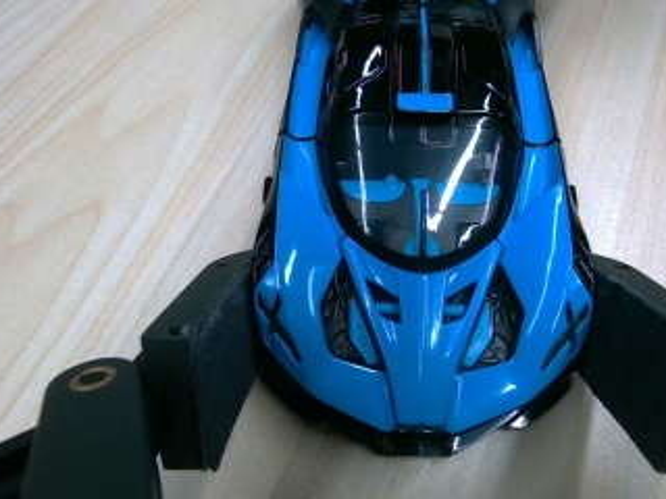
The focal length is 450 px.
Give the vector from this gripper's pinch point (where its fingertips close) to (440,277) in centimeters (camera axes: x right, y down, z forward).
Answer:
(-0.2, -0.3, -3.5)

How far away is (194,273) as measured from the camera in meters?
0.116

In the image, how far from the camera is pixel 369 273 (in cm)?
7.9

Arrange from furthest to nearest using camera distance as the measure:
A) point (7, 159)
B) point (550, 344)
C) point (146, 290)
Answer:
point (7, 159), point (146, 290), point (550, 344)

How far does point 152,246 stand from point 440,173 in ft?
0.252

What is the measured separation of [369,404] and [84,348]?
0.239 ft

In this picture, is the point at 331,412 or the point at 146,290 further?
the point at 146,290

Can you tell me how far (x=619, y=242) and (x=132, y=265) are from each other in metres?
0.124

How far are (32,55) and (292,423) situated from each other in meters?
0.146

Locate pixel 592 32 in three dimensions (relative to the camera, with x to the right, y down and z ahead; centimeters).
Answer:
(8.6, -7.3, 14.2)

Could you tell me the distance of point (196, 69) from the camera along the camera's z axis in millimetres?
147

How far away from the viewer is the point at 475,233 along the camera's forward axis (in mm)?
80

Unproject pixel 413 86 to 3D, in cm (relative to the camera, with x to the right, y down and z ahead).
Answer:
(1.6, -3.3, 8.9)

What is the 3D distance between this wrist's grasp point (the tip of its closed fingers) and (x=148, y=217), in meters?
0.072

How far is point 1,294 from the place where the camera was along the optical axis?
0.118 m

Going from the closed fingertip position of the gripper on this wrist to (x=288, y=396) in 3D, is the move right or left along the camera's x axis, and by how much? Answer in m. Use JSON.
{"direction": "left", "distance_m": 0.028}

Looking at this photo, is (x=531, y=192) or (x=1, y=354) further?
(x=1, y=354)

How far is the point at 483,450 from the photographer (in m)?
0.092

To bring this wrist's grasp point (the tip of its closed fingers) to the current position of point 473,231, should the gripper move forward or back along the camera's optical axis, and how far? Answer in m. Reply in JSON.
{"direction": "back", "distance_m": 0.032}

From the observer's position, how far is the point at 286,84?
14.2 centimetres

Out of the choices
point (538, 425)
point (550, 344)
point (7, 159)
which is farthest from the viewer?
point (7, 159)

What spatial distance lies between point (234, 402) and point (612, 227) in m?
0.101

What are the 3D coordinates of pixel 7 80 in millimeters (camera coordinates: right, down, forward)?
(-102, -53, 151)

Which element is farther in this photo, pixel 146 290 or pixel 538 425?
pixel 146 290

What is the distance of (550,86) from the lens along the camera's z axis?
13.3 centimetres

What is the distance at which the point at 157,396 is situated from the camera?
0.208ft
